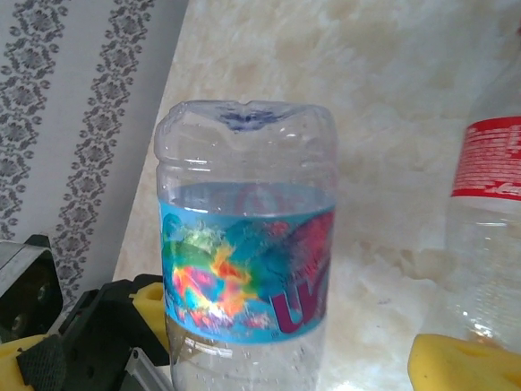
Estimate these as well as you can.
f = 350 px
Input: If the gripper's shell got scuffed by the plastic bottle at pixel (478, 305), which side, right or left in the camera's view, would the scuff least likely be on?
Output: left
Input: Suppose the plastic bottle at pixel (478, 305) gets nudged to the right in the picture; would it end up more centred?
Output: no
